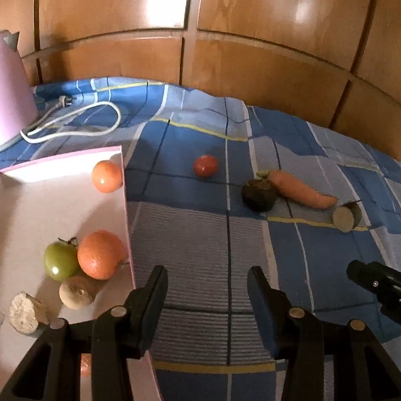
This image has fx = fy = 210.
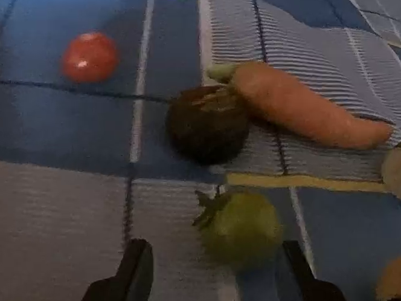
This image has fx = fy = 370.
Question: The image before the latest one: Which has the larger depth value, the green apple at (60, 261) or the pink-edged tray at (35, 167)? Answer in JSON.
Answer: {"answer": "pink-edged tray"}

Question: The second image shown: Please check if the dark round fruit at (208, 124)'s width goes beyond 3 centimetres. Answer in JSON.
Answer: {"answer": true}

